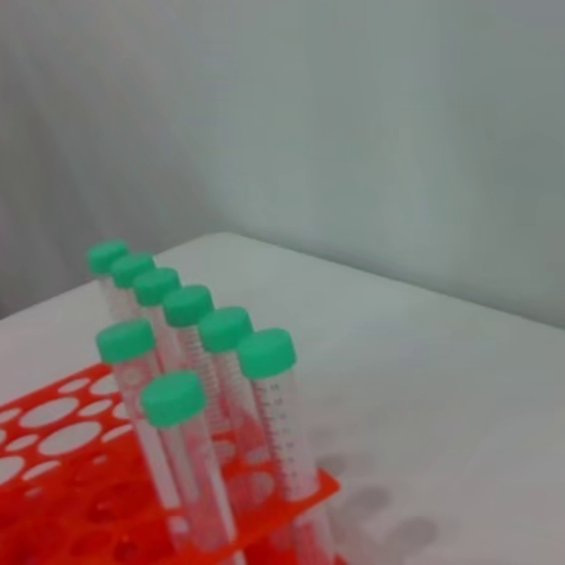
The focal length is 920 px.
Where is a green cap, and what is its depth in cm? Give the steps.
Pixel: (174, 398)
Edges: (164, 377), (182, 422)
Apparent span = sqrt((182 - 164)^2 + (422 - 377)^2) = 48 px
Actual span: about 1.7 cm
Distance from the camera = focal length * actual span / apparent span = 920 * 1.7 / 48 = 32.6 cm
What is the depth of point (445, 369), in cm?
54.0
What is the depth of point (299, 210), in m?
0.727
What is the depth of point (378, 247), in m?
0.671
